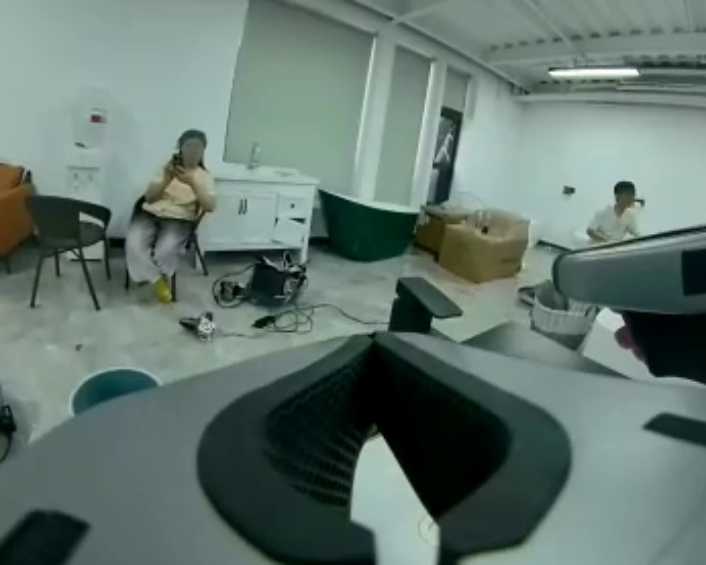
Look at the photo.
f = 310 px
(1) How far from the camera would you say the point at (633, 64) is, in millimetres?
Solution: It's about 2253 millimetres away.
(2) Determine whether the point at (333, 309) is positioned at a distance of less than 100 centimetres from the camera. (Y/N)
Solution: N.
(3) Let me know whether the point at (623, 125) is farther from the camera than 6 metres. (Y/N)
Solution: N.
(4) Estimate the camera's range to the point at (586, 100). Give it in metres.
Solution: Roughly 3.291 metres.
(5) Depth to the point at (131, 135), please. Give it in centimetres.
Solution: About 189.2 centimetres from the camera.
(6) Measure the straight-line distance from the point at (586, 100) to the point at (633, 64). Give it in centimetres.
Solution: They're about 104.2 centimetres apart.
